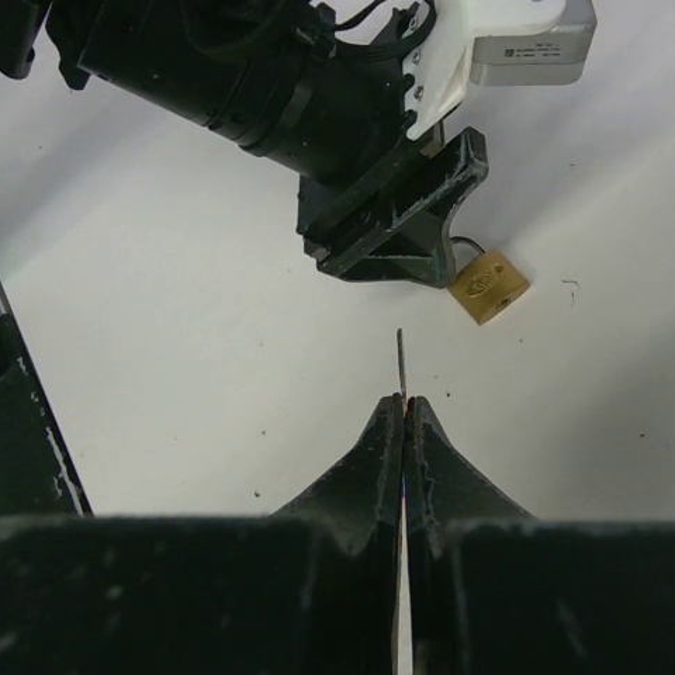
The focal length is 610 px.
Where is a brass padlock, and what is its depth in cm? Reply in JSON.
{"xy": [490, 284], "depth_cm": 34.8}
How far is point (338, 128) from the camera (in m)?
0.240
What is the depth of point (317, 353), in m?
0.371
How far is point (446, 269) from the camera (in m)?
0.328
